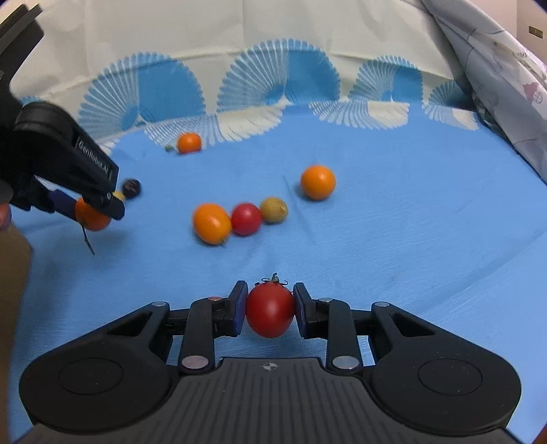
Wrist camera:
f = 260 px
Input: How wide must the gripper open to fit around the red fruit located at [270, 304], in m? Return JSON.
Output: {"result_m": 0.03}
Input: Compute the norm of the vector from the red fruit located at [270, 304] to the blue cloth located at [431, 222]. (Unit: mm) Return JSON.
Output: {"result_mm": 220}
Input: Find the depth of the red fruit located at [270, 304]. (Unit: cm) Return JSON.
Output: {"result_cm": 12}
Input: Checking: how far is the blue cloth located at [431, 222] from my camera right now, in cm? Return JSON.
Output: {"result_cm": 24}
